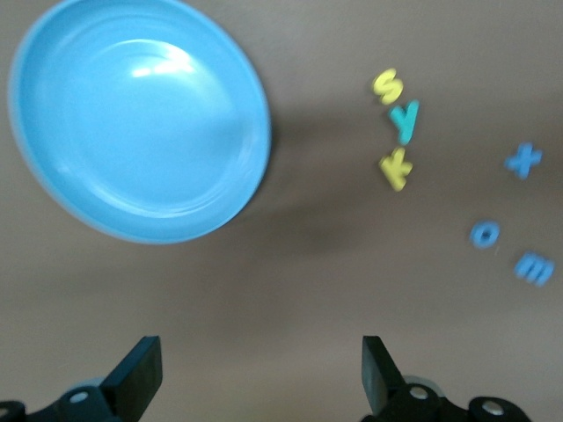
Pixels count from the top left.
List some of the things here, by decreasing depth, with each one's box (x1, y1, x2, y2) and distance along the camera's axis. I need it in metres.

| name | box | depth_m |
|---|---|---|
| blue letter o | [470, 221, 500, 249] | 0.345 |
| blue plus sign | [505, 142, 543, 179] | 0.310 |
| blue plate | [9, 0, 270, 244] | 0.285 |

